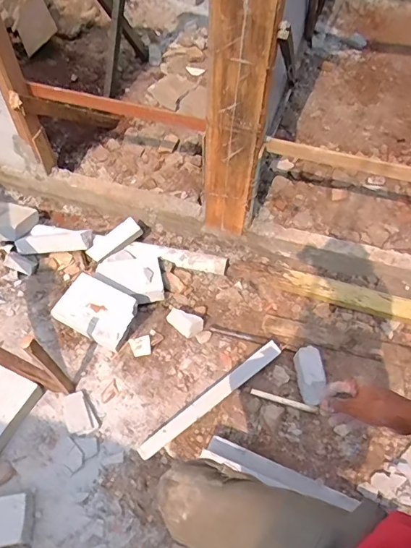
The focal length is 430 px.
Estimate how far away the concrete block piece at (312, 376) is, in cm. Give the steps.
Edge pixels: (306, 346), (317, 406)
Actual size ≈ 21.9 cm
Size in pixels = sqrt((317 - 306)^2 + (406 - 346)^2) = 61 px
Distance = focal length * actual size / size in pixels = 430 * 21.9 / 61 = 154.4 cm
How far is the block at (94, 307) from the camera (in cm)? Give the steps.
Edge pixels: (64, 292), (129, 328)
Actual size ≈ 27.9 cm
Size in pixels = sqrt((129 - 64)^2 + (328 - 292)^2) = 74 px
Distance = focal length * actual size / size in pixels = 430 * 27.9 / 74 = 162.1 cm
